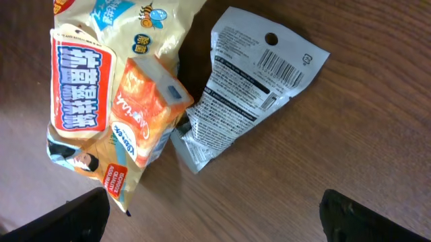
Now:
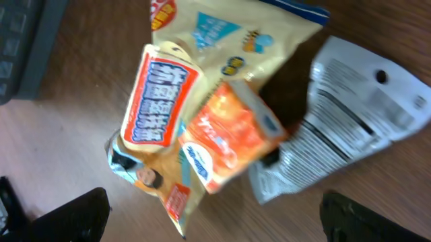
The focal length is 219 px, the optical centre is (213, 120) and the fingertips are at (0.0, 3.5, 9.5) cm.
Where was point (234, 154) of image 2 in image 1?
[147, 125]
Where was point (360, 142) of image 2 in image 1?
[258, 100]
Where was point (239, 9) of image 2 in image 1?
out of view
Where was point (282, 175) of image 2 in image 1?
[195, 140]
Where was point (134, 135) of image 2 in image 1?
[64, 122]
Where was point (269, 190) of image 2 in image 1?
[198, 159]
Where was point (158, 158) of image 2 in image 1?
[94, 142]
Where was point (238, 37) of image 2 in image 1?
[133, 14]
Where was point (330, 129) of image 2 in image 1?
[228, 91]
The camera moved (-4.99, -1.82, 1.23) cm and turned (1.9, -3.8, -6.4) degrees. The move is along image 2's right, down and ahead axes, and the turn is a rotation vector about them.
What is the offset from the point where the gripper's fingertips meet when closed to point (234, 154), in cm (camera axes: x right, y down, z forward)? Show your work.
Same point in image 1: (147, 125)
Lens distortion: small
With the camera's turn undone = (147, 125) rotated by (-1.9, 3.8, 6.4) degrees = (162, 126)
Shift in x = 162 - 234 = -72 px
Pixels from centre = 162 - 213 = -51 px
Depth = (focal length * move right - pixels from centre * move ahead) / shift = (219 * (-4.99) - (-51) * 1.23) / (-72) = (-1092.81 - (-62.73)) / (-72) = -1030.08 / (-72) = 14.3 cm
Right of the camera = (x - centre x) * depth / focal length = (234 - 213) * 14.3 / 219 = 1.4 cm
Down from the camera = (y - centre y) * depth / focal length = (154 - 120) * 14.3 / 219 = 2.2 cm
From the fingertips = (right, down, depth) - fingertips = (1.4, 2.2, 14.3) - (0.0, 3.5, 9.5) = (1.4, -1.3, 4.8) cm
Would closing now pinch that exact spot? no
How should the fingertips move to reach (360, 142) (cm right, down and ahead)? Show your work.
Same point in image 1: (258, 100)
Lens distortion: small
With the camera's turn undone = (258, 100) rotated by (-1.9, 3.8, 6.4) degrees = (275, 113)
Shift in x = 275 - 360 = -85 px
Pixels from centre = 275 - 213 = 62 px
Depth = (focal length * move right - pixels from centre * move ahead) / shift = (219 * (-4.99) - 62 * 1.23) / (-85) = (-1092.81 - 76.26) / (-85) = -1169.07 / (-85) = 13.8 cm
Right of the camera = (x - centre x) * depth / focal length = (360 - 213) * 13.8 / 219 = 9.3 cm
Down from the camera = (y - centre y) * depth / focal length = (142 - 120) * 13.8 / 219 = 1.4 cm
From the fingertips = (right, down, depth) - fingertips = (9.3, 1.4, 13.8) - (0.0, 3.5, 9.5) = (9.3, -2.1, 4.3) cm
Would closing now pinch that exact spot? no
